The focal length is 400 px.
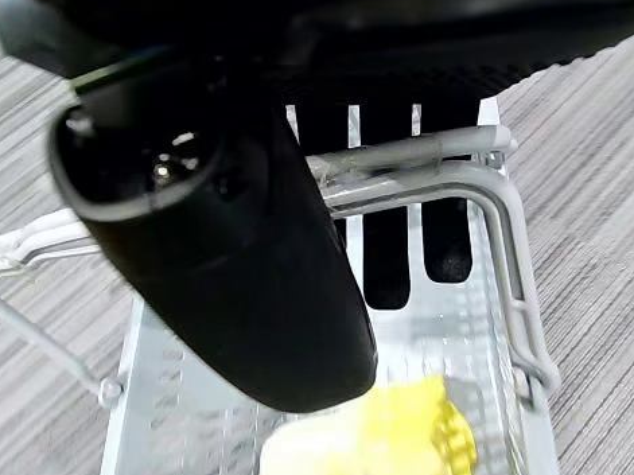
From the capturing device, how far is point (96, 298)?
2.528ft

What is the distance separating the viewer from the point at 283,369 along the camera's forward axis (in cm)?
7.6

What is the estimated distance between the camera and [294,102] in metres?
0.07

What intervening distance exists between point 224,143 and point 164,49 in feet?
0.04

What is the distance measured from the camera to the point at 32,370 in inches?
29.12

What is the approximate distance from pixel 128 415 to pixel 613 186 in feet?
2.33

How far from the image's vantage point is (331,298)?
7.3cm

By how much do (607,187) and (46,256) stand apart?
72.8 cm

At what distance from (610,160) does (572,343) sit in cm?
31.6

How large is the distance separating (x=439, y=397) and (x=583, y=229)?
454 mm

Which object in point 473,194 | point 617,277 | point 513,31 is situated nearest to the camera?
point 513,31

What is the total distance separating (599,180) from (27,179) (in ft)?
3.73

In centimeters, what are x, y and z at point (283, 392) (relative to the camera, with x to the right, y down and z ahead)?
(-0.6, 3.0, 8.2)

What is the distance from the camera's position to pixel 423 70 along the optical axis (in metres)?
0.06

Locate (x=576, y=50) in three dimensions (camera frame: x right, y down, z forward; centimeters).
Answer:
(3.6, -2.6, 5.3)

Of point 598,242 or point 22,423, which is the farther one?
point 22,423

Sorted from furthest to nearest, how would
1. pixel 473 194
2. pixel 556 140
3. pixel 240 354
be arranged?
1. pixel 556 140
2. pixel 473 194
3. pixel 240 354

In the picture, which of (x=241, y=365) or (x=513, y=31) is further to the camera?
(x=241, y=365)

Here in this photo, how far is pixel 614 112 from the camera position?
25.93 inches

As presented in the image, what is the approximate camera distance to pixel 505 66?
0.191ft

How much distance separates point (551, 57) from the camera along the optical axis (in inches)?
2.15

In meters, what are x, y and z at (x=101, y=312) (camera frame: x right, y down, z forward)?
(-0.373, 0.131, 0.755)

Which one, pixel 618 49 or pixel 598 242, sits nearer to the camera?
pixel 598 242
